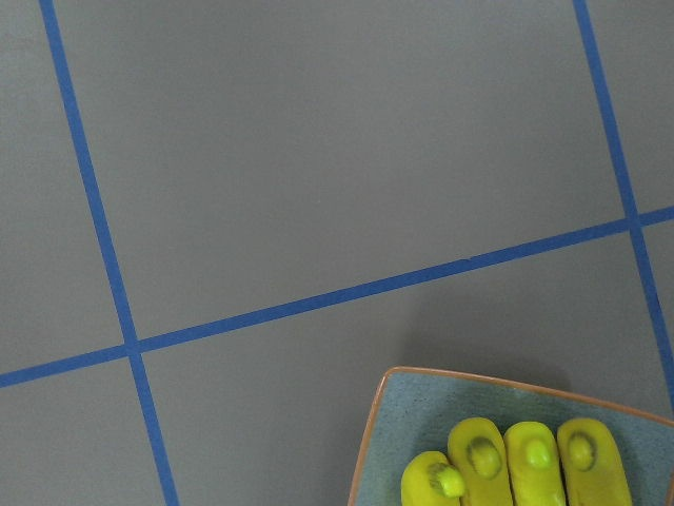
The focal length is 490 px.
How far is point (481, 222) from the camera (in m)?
0.38
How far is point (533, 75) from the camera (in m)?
0.38
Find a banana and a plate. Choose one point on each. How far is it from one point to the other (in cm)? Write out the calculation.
Banana: pixel (530, 440), depth: about 30.5 cm
Plate: pixel (419, 403), depth: about 32.6 cm
Gap in the image plane: about 6.8 cm
Depth gap = 32.6 - 30.5 = 2.1 cm
Distance = sqrt(gap in the image plane^2 + depth gap^2) = sqrt(6.8^2 + 2.1^2) = 7.1 cm
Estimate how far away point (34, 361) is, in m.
0.38
